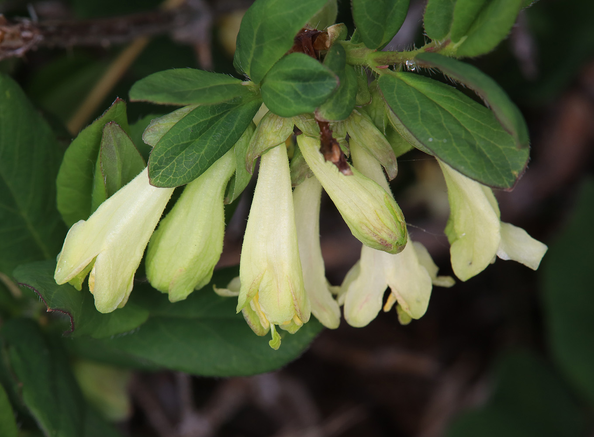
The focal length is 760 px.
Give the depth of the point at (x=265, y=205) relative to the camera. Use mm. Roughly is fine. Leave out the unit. 59
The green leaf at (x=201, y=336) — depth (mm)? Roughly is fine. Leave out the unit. 73
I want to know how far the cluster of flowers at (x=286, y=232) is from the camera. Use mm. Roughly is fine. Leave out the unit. 59
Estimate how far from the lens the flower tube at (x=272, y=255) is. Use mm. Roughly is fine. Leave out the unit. 58
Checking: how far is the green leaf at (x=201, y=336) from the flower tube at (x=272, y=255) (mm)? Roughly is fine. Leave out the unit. 19
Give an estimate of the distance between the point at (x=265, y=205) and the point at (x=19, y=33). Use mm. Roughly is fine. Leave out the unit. 33
